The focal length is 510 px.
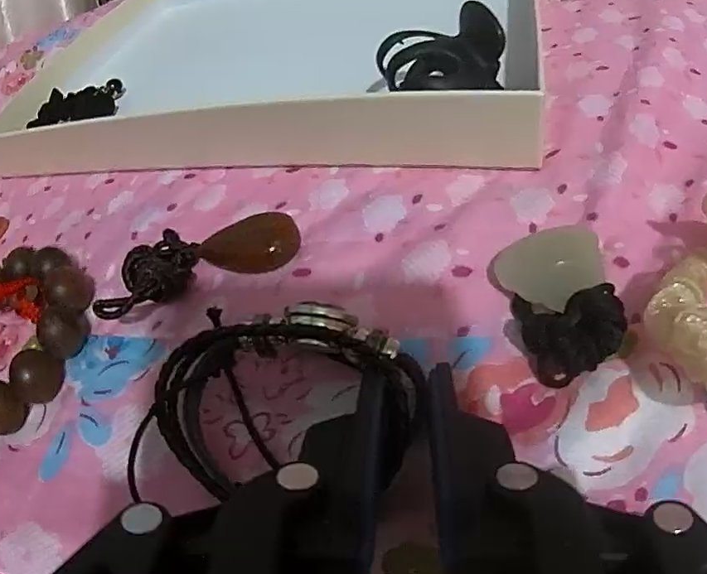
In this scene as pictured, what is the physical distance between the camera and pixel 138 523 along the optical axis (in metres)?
0.070

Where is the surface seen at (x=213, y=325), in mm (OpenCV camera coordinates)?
(-46, 13, 163)

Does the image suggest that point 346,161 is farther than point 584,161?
Yes

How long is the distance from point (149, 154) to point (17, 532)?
0.173 meters

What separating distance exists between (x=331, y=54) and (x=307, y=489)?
0.814 feet

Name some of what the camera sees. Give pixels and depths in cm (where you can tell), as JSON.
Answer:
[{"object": "black hair clip", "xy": [443, 59], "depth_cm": 18.5}, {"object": "black cord bracelet", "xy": [252, 357]}, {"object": "brown teardrop pendant", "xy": [252, 241], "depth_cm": 17.6}]

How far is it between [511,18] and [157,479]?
28.2cm

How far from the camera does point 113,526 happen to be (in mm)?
68

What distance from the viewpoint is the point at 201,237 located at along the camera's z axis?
0.193 m

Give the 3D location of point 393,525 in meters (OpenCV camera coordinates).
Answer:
(0.008, 0.056, 0.110)

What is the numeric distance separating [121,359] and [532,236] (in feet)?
0.468

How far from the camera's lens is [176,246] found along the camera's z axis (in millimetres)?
174

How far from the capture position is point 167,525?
0.070 metres

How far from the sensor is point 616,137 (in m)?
0.174

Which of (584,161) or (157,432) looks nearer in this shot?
(157,432)

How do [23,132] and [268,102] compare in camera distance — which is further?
[23,132]

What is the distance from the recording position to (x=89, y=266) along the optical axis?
0.198 m

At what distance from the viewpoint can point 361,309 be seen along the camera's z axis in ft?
0.510
